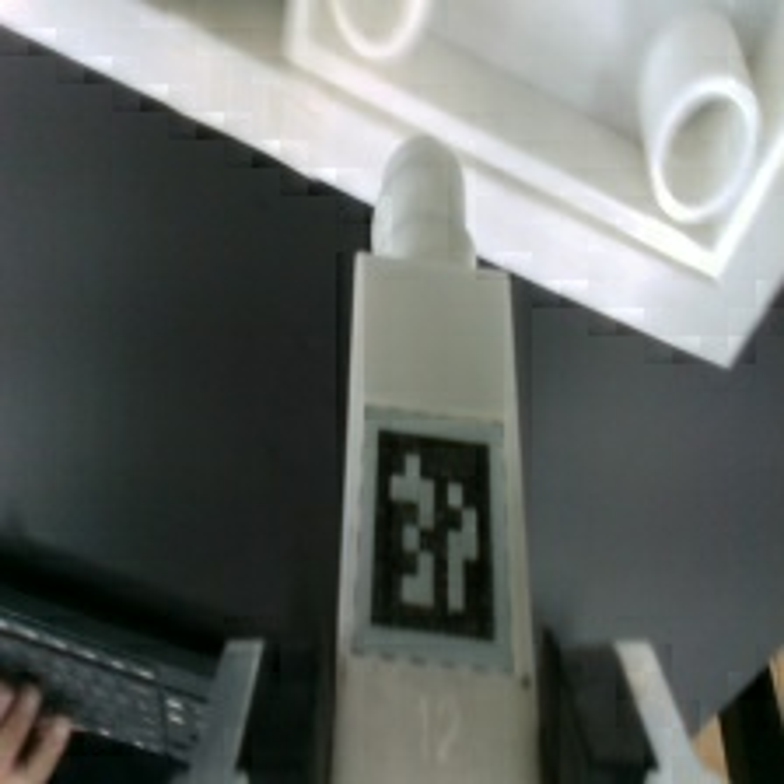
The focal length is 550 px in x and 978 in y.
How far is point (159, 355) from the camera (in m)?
0.30
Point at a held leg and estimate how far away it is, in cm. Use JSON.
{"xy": [432, 421], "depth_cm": 8.2}
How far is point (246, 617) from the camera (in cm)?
42.1
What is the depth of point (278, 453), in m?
0.33
